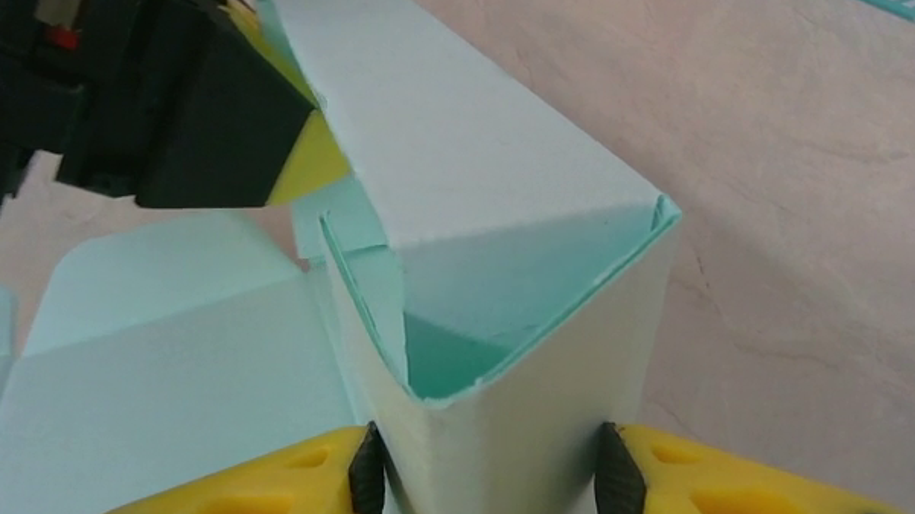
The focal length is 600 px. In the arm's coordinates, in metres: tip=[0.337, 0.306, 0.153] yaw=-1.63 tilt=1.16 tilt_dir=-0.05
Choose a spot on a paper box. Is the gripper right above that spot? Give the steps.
Paper box: at (475, 304)
Spot straight below the gripper: (489, 457)
Error right in the image ≈ -0.001 m
Error up in the image ≈ 0.010 m
Image right, in the arm's axes = (cos(yaw), sin(yaw)) = (cos(-1.63), sin(-1.63)) = (-0.059, -0.998)
Image up, in the arm's axes = (-sin(yaw), cos(yaw)) = (0.998, -0.059)
Move = error right * image right + error up * image up = -0.001 * (-0.059, -0.998) + 0.010 * (0.998, -0.059) = (0.010, 0.000) m
New position = tip + move = (0.337, 0.306) + (0.010, 0.000) = (0.347, 0.306) m
Distance to move = sqrt(0.010^2 + 0.000^2) = 0.010 m
Lined up (within 0.02 m)? 0.010 < 0.02, so yes
